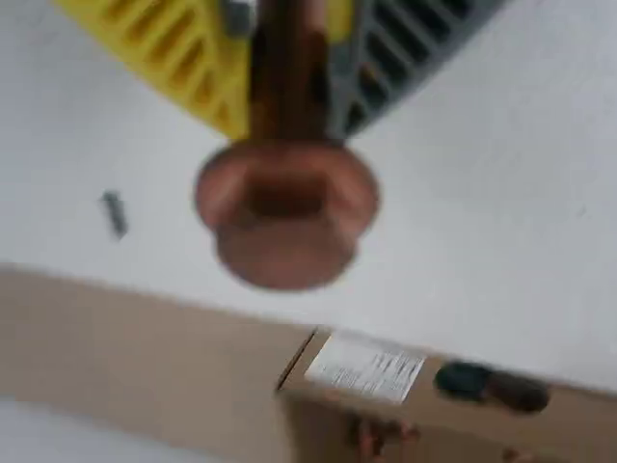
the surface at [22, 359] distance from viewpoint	11.1 inches.
